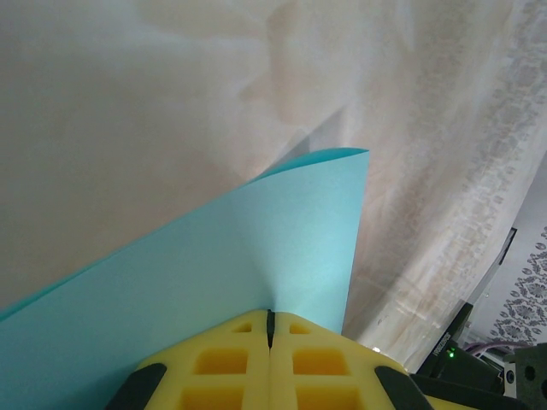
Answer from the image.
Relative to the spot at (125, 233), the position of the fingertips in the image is lower.
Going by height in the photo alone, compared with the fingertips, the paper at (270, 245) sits higher.
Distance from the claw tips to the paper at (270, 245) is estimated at 27 mm.
